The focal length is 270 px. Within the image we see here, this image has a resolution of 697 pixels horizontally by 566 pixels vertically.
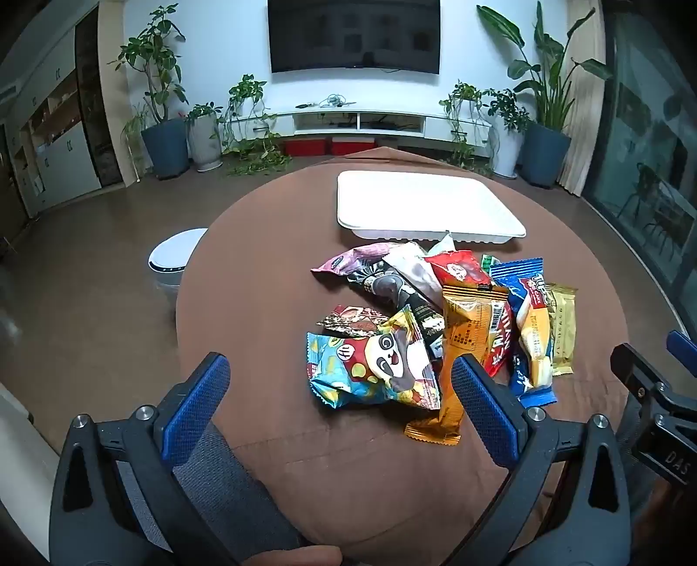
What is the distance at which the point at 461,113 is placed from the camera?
1.891 meters

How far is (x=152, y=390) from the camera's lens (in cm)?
73.3

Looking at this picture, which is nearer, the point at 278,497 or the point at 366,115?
the point at 278,497

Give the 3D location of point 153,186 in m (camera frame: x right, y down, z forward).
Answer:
(-1.819, -0.920, 2.027)

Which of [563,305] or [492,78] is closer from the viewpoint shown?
[563,305]

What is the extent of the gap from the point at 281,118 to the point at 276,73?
0.442 m

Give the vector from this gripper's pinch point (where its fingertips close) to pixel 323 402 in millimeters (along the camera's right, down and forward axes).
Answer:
(-16, 77, 100)

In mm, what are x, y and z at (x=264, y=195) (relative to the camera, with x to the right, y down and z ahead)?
(-162, -183, 537)

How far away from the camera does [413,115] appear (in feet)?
6.275

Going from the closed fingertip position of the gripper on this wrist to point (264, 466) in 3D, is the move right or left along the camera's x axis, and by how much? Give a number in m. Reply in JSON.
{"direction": "left", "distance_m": 0.065}

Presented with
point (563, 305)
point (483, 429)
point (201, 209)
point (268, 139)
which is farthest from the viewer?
point (268, 139)

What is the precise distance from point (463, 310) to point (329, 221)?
12.16 inches

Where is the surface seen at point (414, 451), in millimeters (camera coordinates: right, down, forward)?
(64, 146, 192)

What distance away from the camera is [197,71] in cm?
163.3

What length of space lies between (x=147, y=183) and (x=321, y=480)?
3025 millimetres

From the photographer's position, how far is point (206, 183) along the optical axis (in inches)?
75.21

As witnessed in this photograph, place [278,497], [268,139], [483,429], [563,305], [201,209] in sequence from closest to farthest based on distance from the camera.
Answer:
[483,429], [278,497], [563,305], [201,209], [268,139]

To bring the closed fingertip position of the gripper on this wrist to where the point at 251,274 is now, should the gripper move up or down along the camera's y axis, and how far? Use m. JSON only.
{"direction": "up", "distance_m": 0.045}

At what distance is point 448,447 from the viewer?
0.191 metres

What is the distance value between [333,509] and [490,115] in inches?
104.69

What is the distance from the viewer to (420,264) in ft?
1.065

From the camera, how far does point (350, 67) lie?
1.692 m

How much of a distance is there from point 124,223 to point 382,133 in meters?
2.262

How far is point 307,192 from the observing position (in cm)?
53.4

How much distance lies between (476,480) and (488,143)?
2.633 meters

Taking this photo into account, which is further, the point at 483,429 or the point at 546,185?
the point at 546,185

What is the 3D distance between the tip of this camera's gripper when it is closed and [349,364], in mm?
80
